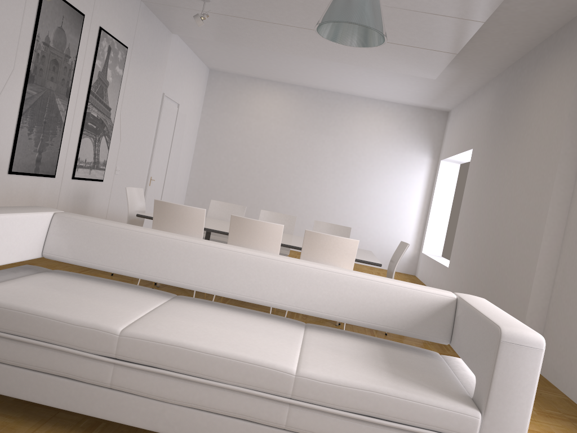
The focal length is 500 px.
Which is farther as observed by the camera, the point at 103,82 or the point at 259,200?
the point at 259,200

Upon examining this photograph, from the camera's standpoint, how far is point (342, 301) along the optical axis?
8.60 feet

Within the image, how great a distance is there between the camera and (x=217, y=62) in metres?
10.1

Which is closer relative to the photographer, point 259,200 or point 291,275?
point 291,275

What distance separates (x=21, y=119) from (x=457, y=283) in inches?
234

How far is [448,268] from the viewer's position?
7.99m

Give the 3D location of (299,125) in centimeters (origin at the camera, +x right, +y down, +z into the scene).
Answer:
(24, -173, 1073)

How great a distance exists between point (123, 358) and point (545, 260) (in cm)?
414

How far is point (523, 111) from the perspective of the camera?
236 inches

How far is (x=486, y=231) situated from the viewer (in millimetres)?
6468

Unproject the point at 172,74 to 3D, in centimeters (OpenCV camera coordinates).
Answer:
(-203, -230, 875)

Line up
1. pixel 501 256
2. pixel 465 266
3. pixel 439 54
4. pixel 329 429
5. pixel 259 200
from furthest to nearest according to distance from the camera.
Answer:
pixel 259 200 → pixel 465 266 → pixel 439 54 → pixel 501 256 → pixel 329 429

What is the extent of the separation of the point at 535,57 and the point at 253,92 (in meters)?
6.13

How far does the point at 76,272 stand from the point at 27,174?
107 cm

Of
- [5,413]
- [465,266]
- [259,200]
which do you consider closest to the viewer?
[5,413]

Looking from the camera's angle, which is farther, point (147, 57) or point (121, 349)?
point (147, 57)

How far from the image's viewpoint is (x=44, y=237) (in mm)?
2746

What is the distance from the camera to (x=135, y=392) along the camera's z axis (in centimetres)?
208

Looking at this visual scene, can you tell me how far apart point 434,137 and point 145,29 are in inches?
247

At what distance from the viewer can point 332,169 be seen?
420 inches

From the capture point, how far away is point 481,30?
5830 millimetres

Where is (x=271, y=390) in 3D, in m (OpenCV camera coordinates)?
(-0.07, 0.75, 2.02)

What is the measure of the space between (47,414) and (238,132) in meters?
8.92
